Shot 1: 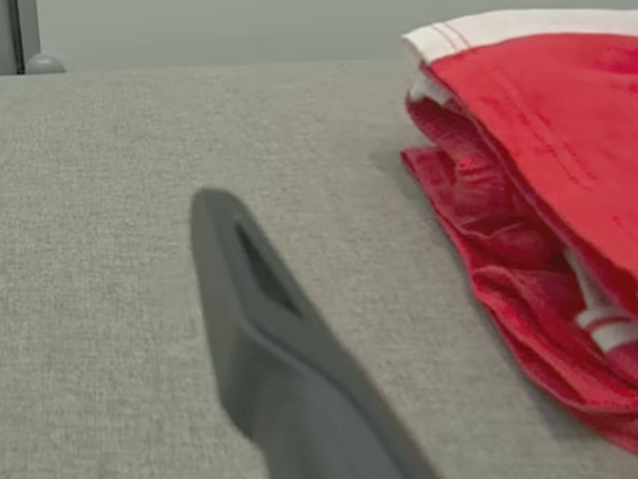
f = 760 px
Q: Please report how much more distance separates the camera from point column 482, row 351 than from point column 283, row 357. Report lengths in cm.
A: Roughly 19.2 centimetres
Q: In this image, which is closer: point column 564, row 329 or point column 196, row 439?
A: Point column 196, row 439
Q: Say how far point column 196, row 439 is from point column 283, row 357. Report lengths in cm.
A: Roughly 15.3 centimetres
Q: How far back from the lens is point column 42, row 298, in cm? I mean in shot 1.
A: Roughly 25.9 centimetres
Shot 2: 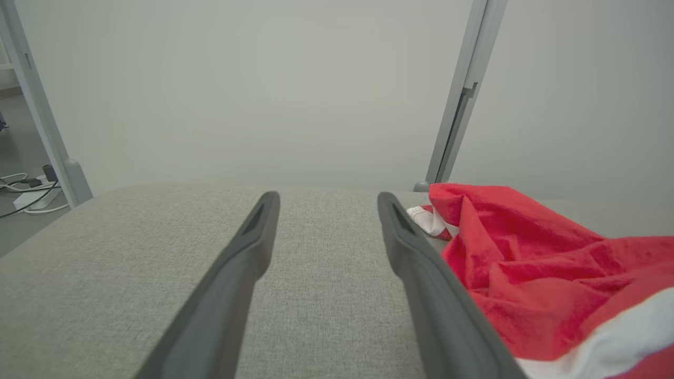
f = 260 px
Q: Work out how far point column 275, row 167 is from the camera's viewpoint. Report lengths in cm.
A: Roughly 70.4 centimetres
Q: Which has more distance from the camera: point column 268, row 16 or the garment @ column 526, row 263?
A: Point column 268, row 16
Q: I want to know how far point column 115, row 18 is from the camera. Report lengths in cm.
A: Roughly 54.0 centimetres
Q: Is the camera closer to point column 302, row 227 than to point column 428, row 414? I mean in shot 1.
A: Nope
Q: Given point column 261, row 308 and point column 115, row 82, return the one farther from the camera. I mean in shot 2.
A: Point column 115, row 82
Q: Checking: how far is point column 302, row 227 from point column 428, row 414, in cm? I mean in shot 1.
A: Roughly 9.1 centimetres
